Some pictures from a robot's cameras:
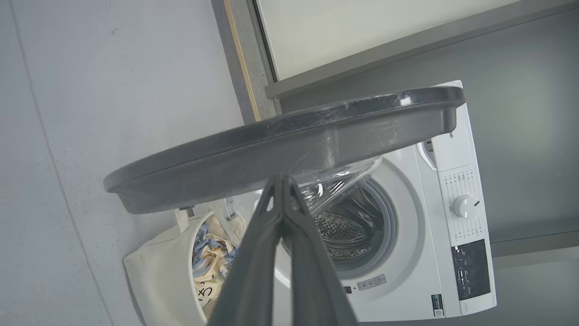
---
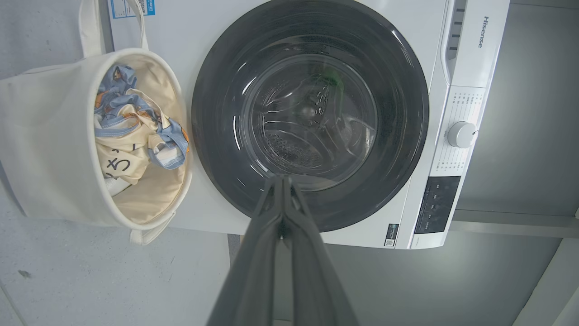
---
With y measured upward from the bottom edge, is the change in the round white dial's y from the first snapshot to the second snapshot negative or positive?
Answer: Positive.
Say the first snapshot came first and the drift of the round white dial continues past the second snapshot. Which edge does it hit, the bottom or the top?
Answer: The top.
